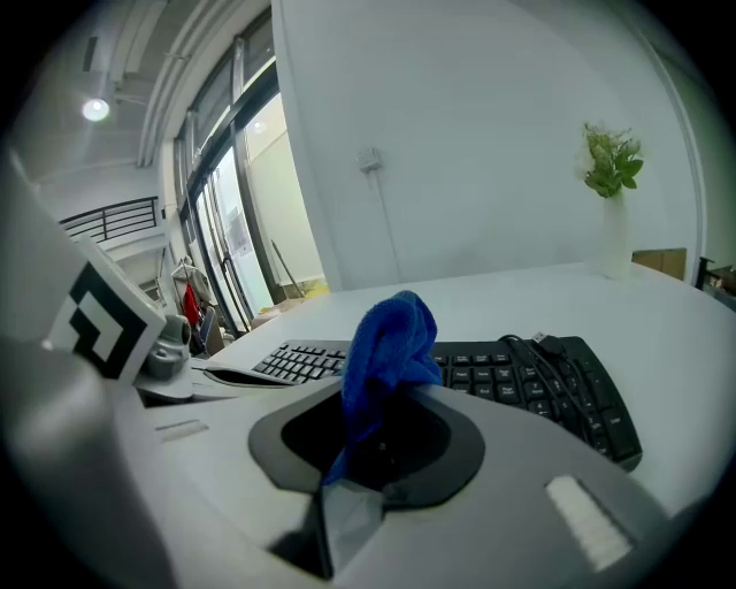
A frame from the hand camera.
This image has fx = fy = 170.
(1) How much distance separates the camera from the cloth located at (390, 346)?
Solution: Depth: 7.9 cm.
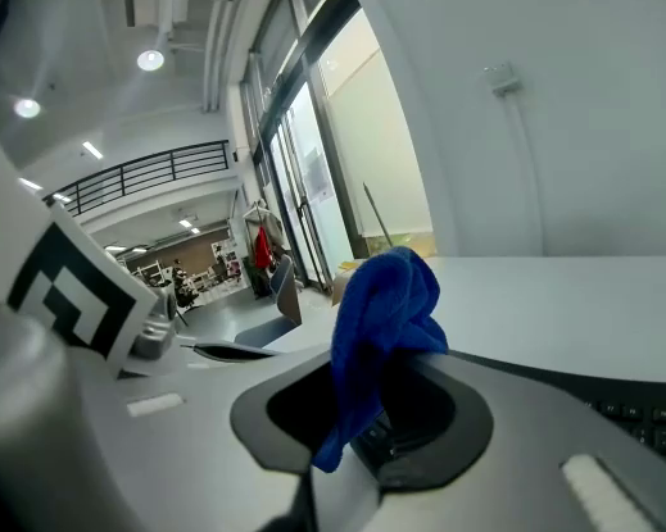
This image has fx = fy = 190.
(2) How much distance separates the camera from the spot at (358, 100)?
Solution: Depth: 105.5 cm.
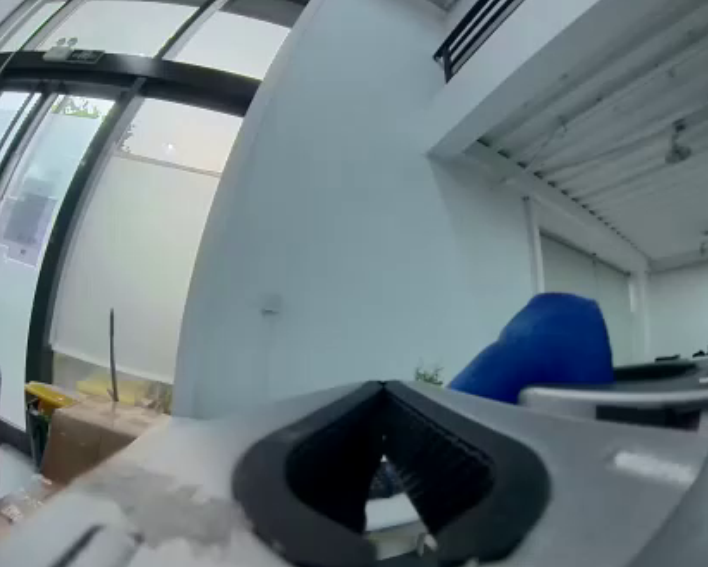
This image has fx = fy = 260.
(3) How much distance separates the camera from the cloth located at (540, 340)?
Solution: Depth: 12.2 cm.
